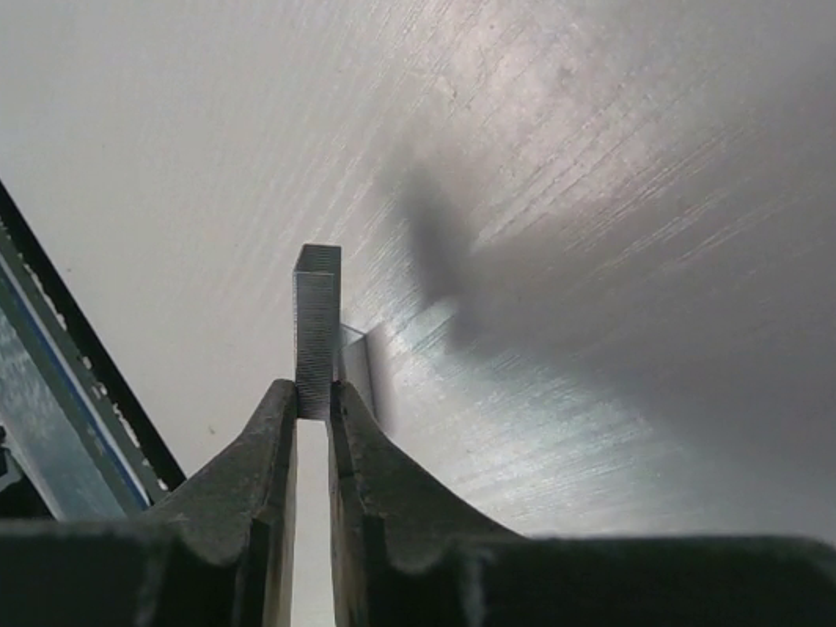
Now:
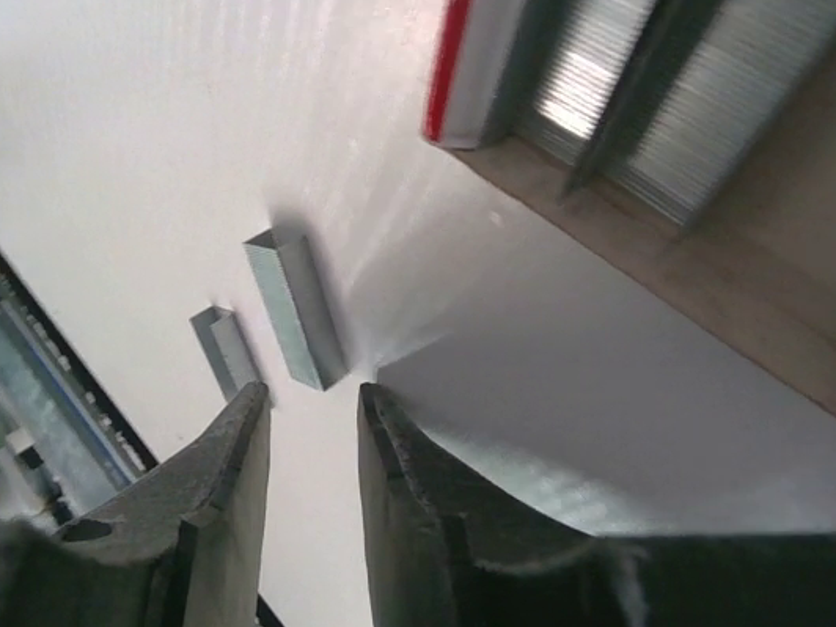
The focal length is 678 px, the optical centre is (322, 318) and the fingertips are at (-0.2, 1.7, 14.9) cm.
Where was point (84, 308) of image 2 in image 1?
[103, 273]
